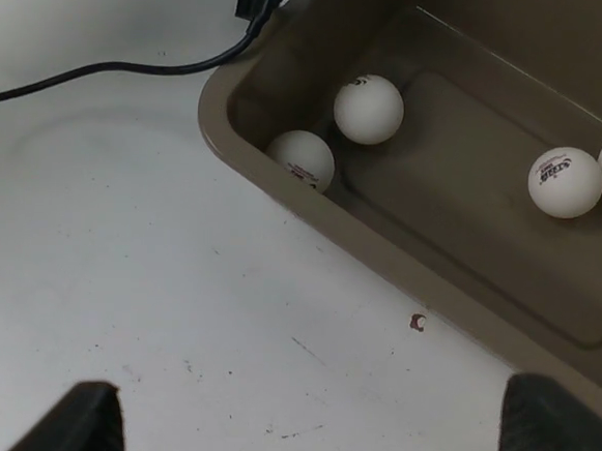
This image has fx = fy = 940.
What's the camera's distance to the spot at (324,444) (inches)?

~19.3 inches

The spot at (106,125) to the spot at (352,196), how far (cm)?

~15.0 centimetres

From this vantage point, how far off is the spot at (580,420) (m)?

~0.102 metres

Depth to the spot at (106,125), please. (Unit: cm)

~54.7 centimetres

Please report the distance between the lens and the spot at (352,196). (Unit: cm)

~54.6 centimetres

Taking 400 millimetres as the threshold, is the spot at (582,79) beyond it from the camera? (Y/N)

Y

